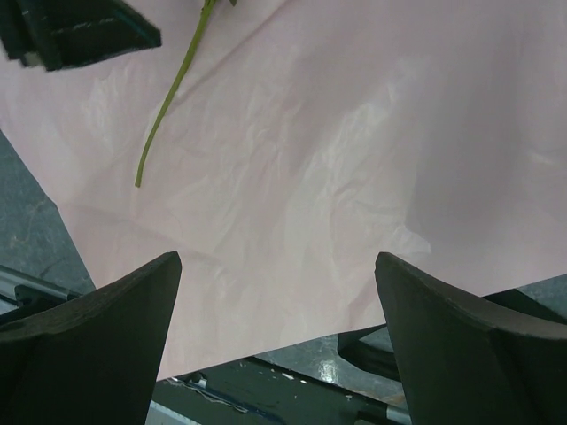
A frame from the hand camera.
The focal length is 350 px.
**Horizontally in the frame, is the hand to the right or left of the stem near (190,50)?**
right

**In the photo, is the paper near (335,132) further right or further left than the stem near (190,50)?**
right

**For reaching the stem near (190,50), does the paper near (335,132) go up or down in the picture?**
up

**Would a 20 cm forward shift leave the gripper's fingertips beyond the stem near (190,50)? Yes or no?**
no

